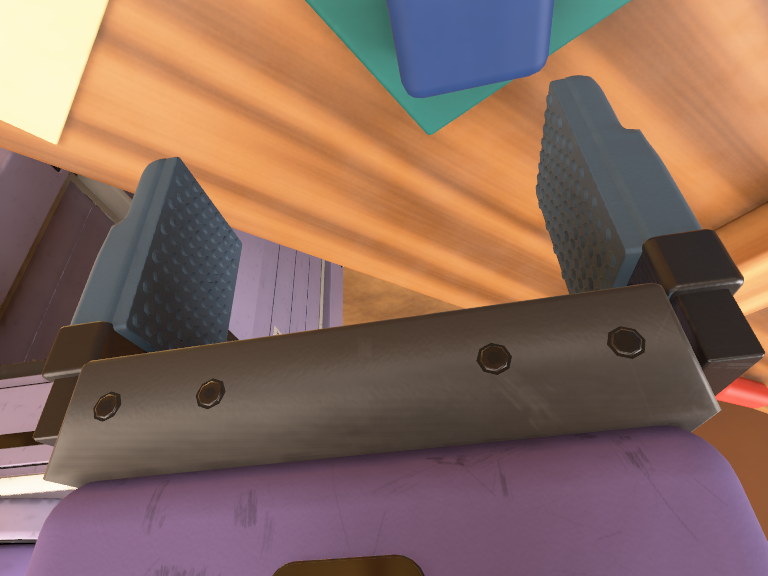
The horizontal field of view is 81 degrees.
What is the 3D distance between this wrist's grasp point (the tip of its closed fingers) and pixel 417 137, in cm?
15.5

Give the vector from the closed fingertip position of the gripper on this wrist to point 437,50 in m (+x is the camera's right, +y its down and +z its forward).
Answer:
(0.024, -0.058, 0.042)

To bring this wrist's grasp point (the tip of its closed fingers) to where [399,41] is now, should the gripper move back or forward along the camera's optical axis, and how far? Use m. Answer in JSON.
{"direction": "forward", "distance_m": 0.041}

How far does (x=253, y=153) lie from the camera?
0.898ft

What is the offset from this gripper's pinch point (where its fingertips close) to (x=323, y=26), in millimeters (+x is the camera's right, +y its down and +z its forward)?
(-25, -93, 86)

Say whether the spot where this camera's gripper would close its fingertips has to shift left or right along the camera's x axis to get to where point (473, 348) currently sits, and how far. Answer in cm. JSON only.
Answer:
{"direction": "right", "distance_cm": 1.7}

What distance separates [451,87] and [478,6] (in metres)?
0.031

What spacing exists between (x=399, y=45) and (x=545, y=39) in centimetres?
5.5

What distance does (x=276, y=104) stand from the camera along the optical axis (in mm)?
247

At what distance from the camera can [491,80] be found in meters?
0.181

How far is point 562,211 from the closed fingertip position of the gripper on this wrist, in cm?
5.3

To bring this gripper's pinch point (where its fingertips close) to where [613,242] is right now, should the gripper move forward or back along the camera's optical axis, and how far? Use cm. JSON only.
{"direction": "back", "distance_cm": 4.6}

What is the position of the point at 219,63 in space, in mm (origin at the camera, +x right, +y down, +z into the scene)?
(-83, -114, 226)

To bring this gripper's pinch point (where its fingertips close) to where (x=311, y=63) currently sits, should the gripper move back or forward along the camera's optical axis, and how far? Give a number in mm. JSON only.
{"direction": "forward", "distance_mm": 101}

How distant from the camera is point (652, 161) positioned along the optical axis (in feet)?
0.280

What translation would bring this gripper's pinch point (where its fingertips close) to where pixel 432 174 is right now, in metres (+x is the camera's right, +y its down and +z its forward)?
(0.036, -0.043, 0.167)

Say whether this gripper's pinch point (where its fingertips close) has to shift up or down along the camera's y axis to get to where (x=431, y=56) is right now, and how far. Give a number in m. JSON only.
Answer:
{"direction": "up", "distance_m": 0.056}

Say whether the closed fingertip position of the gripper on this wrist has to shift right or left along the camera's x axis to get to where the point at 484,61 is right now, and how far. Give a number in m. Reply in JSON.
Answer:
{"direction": "right", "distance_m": 0.043}

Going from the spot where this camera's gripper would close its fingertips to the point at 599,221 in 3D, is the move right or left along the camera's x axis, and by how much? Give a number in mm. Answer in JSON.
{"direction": "right", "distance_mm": 46}

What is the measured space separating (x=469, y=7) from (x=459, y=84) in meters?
0.029
